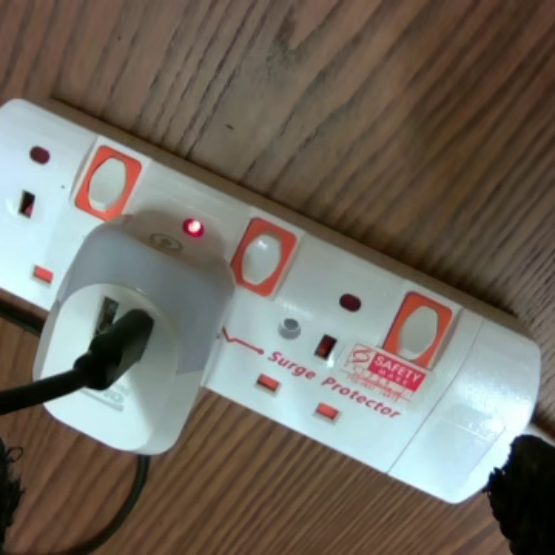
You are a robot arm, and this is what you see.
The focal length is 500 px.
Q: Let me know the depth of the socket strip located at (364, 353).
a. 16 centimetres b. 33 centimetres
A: a
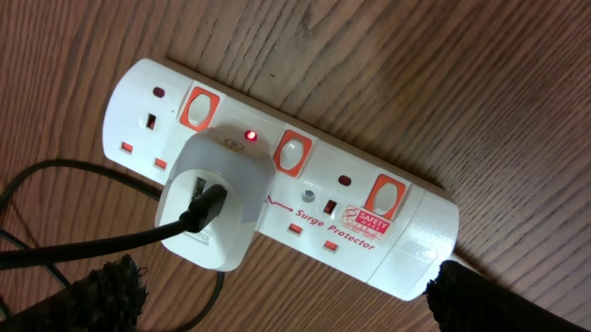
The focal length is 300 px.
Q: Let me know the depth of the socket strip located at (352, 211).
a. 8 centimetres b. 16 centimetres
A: b
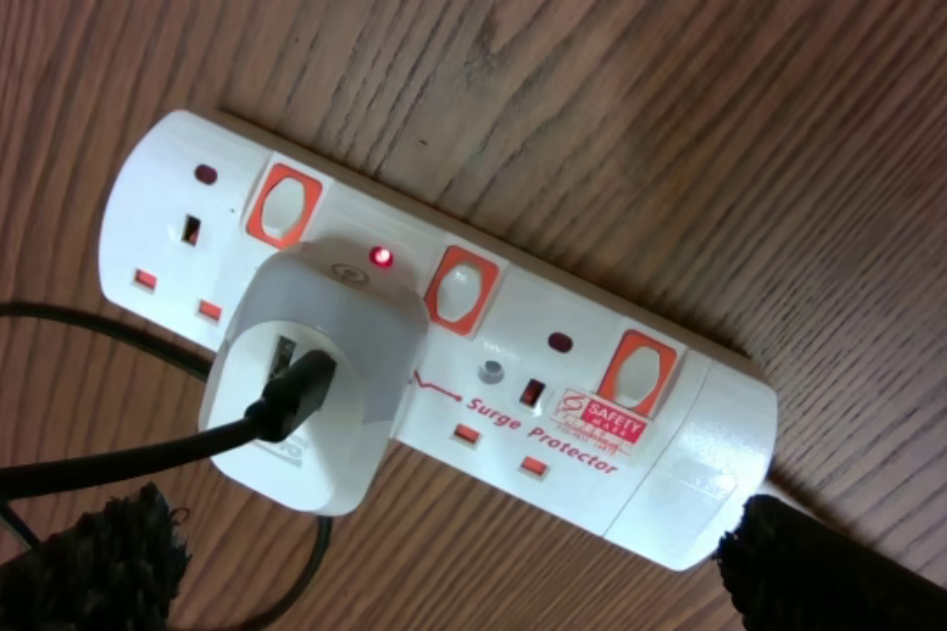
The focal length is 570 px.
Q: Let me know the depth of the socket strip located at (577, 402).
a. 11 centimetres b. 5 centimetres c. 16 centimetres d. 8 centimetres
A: c
